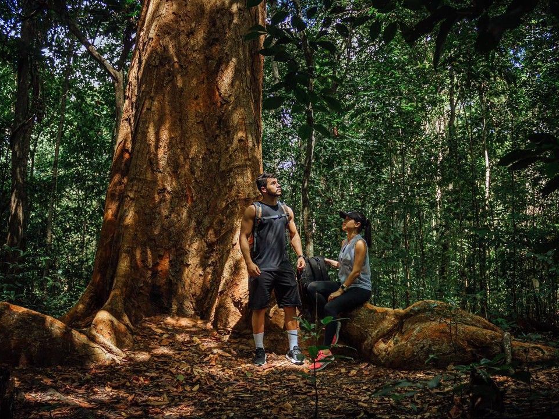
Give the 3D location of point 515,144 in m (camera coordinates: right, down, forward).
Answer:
(4.44, -1.22, 8.25)

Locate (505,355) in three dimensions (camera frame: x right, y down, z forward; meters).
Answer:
(1.21, 0.78, 2.34)

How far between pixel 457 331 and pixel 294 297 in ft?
5.70

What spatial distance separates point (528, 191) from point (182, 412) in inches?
362

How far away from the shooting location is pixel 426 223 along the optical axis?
13677 mm

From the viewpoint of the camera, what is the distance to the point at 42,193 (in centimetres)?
1211

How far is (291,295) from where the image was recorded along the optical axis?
16.2 feet

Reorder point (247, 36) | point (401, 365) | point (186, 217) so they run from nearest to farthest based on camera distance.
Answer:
1. point (247, 36)
2. point (401, 365)
3. point (186, 217)

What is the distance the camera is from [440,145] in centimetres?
944

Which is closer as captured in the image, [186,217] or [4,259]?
[186,217]

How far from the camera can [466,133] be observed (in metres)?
9.08

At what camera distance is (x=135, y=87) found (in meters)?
6.09

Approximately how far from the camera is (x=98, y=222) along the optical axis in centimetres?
1236

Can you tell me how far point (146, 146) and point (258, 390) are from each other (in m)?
3.39

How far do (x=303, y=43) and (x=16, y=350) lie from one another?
3.77 meters

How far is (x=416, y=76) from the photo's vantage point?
31.2 ft

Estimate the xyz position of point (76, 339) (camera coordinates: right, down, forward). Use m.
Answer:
(-2.02, 1.30, 4.28)

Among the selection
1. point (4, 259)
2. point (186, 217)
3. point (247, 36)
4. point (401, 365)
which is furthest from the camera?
point (4, 259)

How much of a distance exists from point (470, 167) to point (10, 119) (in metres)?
12.8

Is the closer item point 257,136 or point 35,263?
point 257,136

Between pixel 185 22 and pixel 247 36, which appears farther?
pixel 185 22

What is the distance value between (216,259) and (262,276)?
3.15 feet

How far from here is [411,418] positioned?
2.82m
